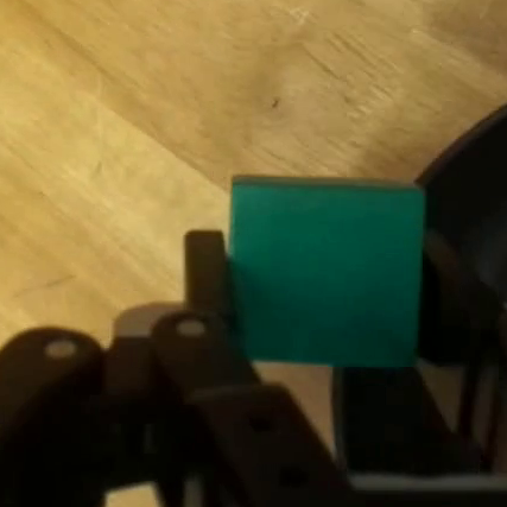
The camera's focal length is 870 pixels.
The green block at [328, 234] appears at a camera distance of 15 centimetres.
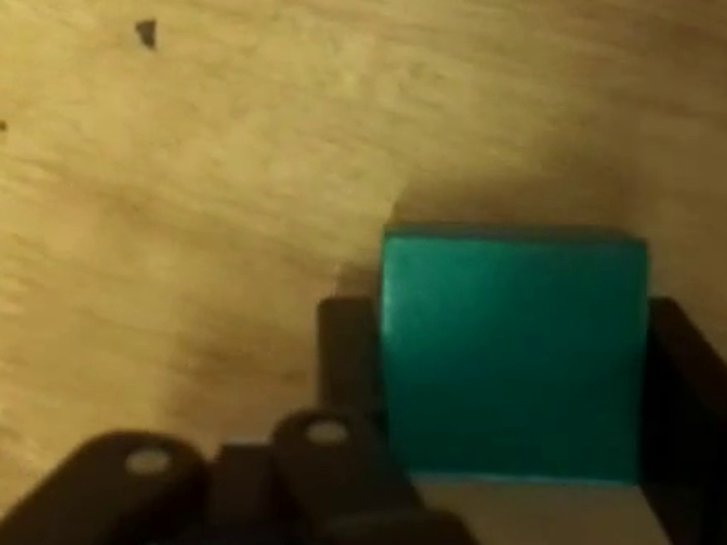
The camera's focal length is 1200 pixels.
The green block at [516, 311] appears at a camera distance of 15 centimetres.
